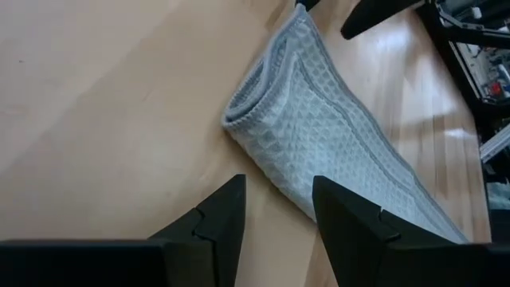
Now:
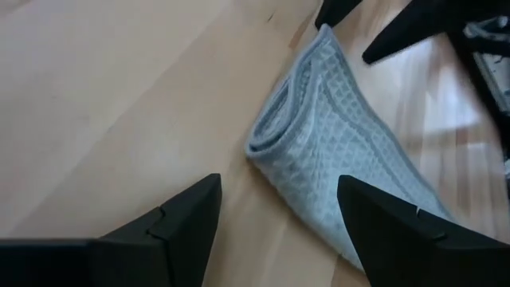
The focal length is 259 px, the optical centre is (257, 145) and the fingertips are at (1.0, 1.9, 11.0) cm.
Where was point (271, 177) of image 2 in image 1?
[247, 147]
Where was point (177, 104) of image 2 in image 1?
[152, 76]
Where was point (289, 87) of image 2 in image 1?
[264, 63]
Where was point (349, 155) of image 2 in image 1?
[326, 131]
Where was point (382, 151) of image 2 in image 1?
[360, 129]
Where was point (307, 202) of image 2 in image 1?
[284, 171]
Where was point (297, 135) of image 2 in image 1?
[272, 105]
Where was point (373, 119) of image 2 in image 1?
[350, 98]
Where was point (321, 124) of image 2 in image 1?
[298, 100]
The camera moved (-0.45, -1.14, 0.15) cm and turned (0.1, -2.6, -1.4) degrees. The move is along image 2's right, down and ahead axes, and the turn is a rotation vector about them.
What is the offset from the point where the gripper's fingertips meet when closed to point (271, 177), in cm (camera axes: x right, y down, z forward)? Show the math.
Same point in image 1: (247, 147)
Lens distortion: small
With the camera's turn undone = (247, 147) rotated by (-0.1, 2.6, 1.4) degrees = (259, 147)
Disparity in y = 147 − 177 = -30 px
Pixels from centre = 147 − 145 = 2 px
Depth = (focal length × move down − pixels from centre × move ahead) ÷ disparity = (259 × (-1.14) − 2 × 0.15) ÷ (-30) = (-295.26 − 0.3) ÷ (-30) = -295.56 ÷ (-30) = 9.9 cm
Right of the camera = (x − centre x) × depth ÷ focal length = (271 − 257) × 9.9 ÷ 259 = 0.5 cm
Down from the camera = (y − centre y) × depth ÷ focal length = (177 − 145) × 9.9 ÷ 259 = 1.2 cm
From the fingertips = (right, down, depth) − fingertips = (0.5, 1.2, 9.9) − (1.0, 1.9, 11.0) = (-0.5, -0.7, -1.1) cm
Would the fingertips close on that exact spot? maybe
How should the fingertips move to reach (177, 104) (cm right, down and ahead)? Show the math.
Same point in image 1: (152, 76)
Lens distortion: small
With the camera's turn undone = (152, 76) rotated by (-0.1, 2.6, 1.4) degrees = (167, 75)
Disparity in y = 75 − 104 = -29 px
Pixels from centre = 75 − 145 = -70 px
Depth = (focal length × move down − pixels from centre × move ahead) ÷ disparity = (259 × (-1.14) − (-70) × 0.15) ÷ (-29) = (-295.26 − (-10.5)) ÷ (-29) = -284.76 ÷ (-29) = 9.8 cm
Right of the camera = (x − centre x) × depth ÷ focal length = (177 − 257) × 9.8 ÷ 259 = -3.0 cm
Down from the camera = (y − centre y) × depth ÷ focal length = (104 − 145) × 9.8 ÷ 259 = -1.6 cm
From the fingertips = (right, down, depth) − fingertips = (-3.0, -1.6, 9.8) − (1.0, 1.9, 11.0) = (-4.0, -3.5, -1.2) cm
Would the fingertips close on that exact spot? no
